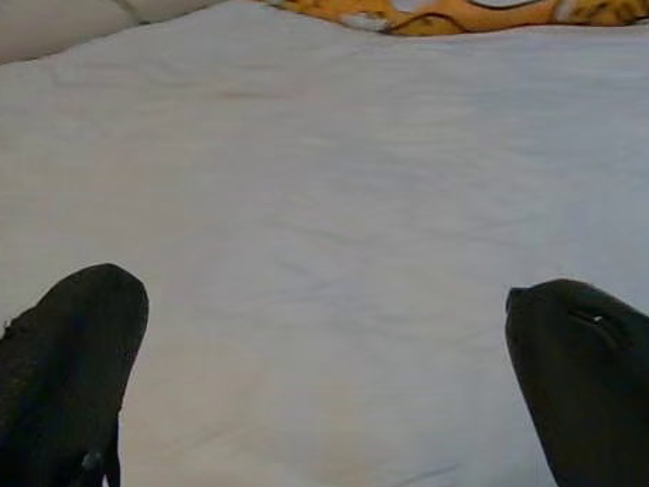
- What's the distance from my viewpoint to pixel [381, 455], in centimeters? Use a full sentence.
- Pixel [381, 455] is at a depth of 29.0 cm.
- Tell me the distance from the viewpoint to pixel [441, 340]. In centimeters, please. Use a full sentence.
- From the viewpoint of this photo, pixel [441, 340] is 34.5 cm away.
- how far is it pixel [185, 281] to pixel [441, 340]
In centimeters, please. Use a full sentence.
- The segment joining pixel [185, 281] and pixel [441, 340] has a length of 18.3 cm.
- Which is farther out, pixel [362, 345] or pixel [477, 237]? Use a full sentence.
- In terms of distance to the camera, between pixel [362, 345] and pixel [477, 237] the larger belongs to pixel [477, 237].
